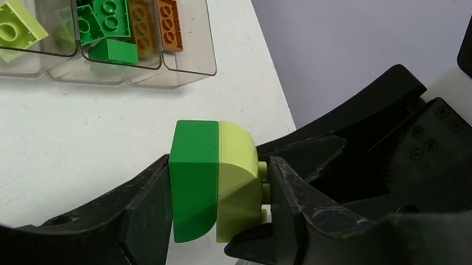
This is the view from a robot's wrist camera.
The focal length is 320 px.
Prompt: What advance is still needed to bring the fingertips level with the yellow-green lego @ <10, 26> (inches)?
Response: 4.7 inches.

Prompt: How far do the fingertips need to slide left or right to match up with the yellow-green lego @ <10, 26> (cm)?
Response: 15.8 centimeters to the left.

